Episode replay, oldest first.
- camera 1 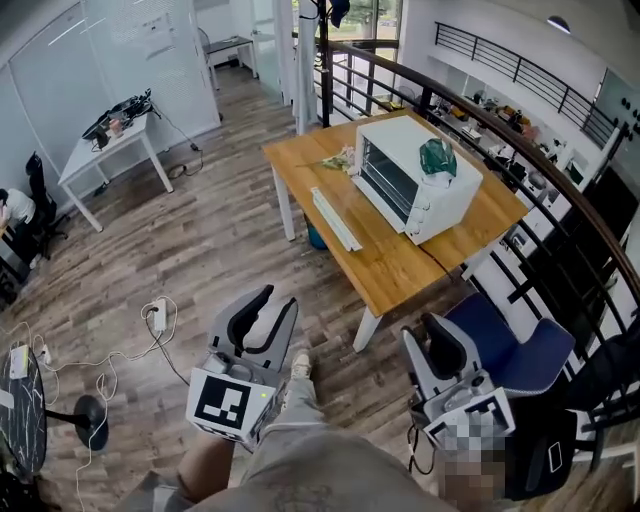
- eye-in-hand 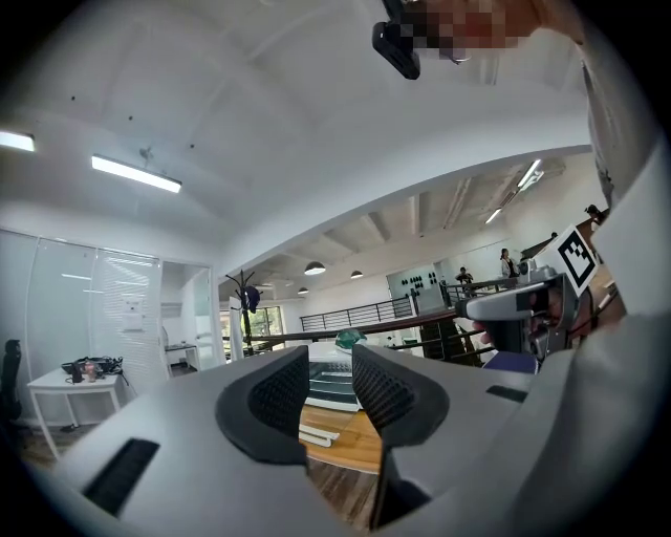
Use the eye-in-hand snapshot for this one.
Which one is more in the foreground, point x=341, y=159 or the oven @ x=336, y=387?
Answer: The oven @ x=336, y=387, by the look of it.
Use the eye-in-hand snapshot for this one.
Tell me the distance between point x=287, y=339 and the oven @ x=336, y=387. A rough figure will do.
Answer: They're about 4ft apart.
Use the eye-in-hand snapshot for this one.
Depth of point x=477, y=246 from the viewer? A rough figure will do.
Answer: Its depth is about 16ft.
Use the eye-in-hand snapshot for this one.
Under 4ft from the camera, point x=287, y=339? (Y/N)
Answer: N
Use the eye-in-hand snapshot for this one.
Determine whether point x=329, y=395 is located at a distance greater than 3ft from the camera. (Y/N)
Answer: N
